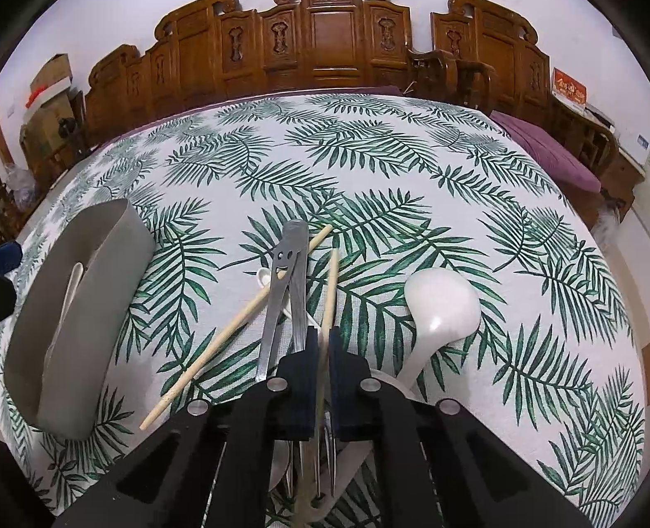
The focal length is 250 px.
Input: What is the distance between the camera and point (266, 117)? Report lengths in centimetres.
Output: 40.1
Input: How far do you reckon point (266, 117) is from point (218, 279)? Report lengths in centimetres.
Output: 36.2
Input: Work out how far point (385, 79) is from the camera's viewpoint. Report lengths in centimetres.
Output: 89.3
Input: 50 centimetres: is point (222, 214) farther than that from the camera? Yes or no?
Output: No
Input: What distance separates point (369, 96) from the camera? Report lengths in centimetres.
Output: 46.8
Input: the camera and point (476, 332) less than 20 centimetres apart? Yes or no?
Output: Yes
